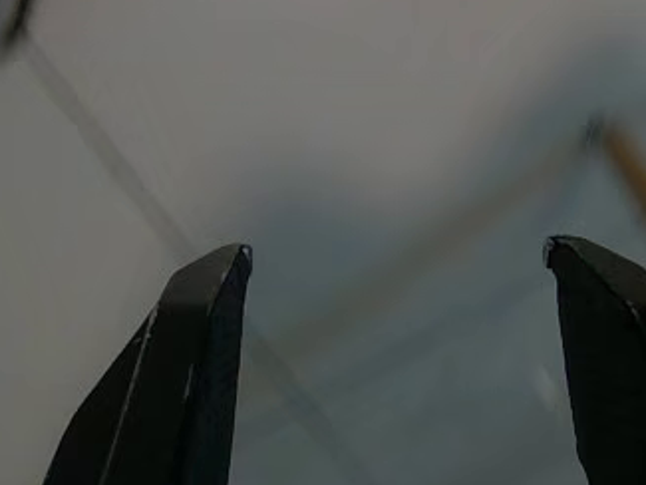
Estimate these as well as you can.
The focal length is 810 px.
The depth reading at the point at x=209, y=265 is 10.7 centimetres.
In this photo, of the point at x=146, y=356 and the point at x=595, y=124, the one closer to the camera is the point at x=146, y=356.
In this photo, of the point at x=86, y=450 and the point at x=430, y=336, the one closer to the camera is the point at x=86, y=450.
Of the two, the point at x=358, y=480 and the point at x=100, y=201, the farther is the point at x=358, y=480.
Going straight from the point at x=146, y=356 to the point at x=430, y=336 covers 78.0 centimetres.
